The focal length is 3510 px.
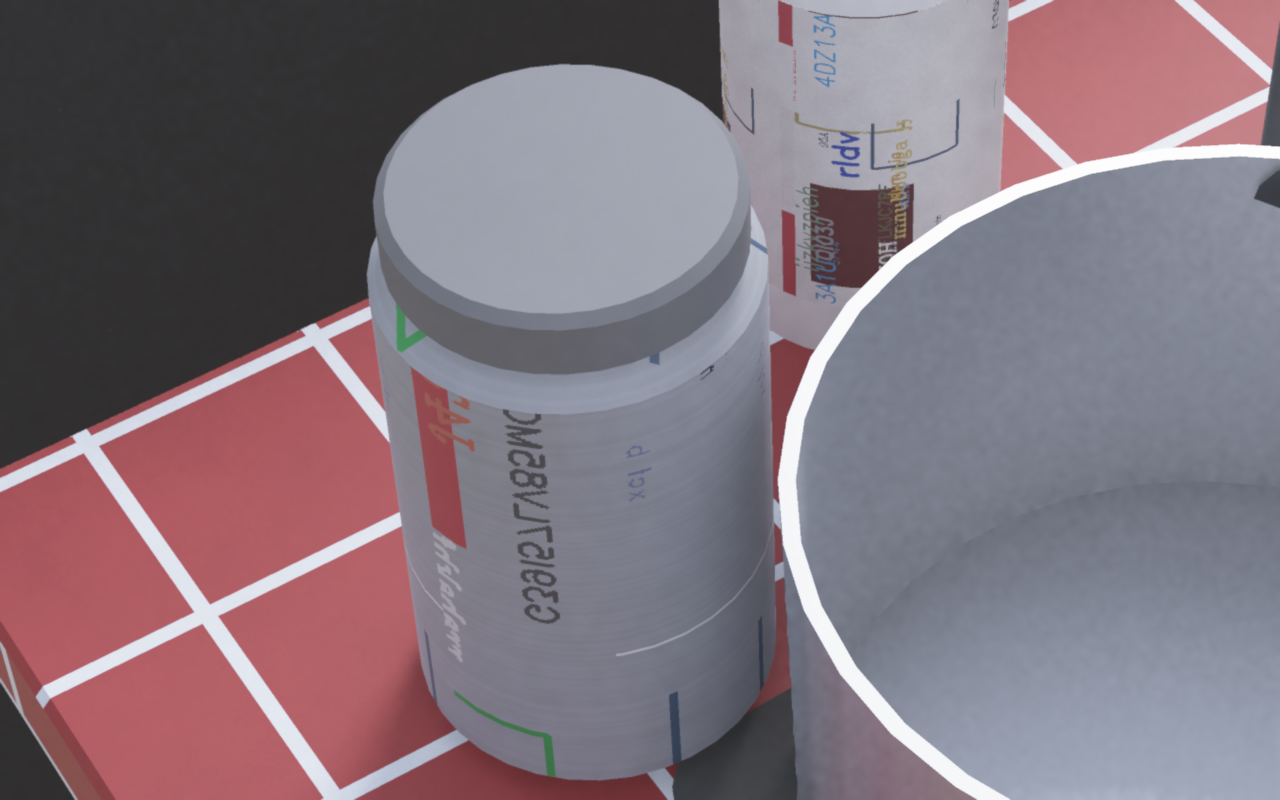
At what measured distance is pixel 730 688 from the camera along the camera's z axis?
2.224 feet

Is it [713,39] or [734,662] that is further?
[713,39]

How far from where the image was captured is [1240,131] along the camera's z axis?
0.80 metres

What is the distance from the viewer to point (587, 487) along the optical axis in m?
0.62

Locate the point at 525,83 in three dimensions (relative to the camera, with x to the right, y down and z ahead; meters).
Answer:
(-0.021, -0.057, 0.628)

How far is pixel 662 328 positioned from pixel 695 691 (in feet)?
0.33

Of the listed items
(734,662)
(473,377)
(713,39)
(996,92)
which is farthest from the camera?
(713,39)

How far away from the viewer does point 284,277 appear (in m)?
0.98

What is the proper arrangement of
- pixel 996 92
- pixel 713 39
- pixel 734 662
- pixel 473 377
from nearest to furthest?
pixel 473 377
pixel 734 662
pixel 996 92
pixel 713 39

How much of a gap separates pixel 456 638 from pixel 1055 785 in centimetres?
11.9

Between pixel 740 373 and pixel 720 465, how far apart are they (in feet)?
0.06

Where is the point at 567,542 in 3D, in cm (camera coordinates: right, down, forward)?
(-1.3, 2.5, 62.7)

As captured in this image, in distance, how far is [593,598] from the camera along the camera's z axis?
63.9 centimetres

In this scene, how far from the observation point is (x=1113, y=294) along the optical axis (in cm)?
68.5

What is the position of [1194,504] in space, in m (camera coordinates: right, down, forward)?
(0.114, 0.022, 0.723)

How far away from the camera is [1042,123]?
0.81 meters

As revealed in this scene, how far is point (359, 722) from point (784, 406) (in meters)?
0.12

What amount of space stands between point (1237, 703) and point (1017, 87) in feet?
0.61

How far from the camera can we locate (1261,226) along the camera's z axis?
26.53 inches

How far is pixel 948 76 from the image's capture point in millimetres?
707

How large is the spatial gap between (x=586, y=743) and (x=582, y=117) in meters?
0.13

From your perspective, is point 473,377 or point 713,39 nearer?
point 473,377
